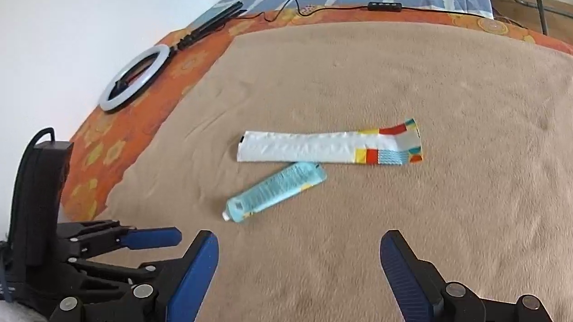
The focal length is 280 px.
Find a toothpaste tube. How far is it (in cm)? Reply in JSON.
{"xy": [299, 177], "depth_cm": 27.0}
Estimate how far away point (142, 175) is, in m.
0.36
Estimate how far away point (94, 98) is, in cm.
68.0
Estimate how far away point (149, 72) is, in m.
0.56
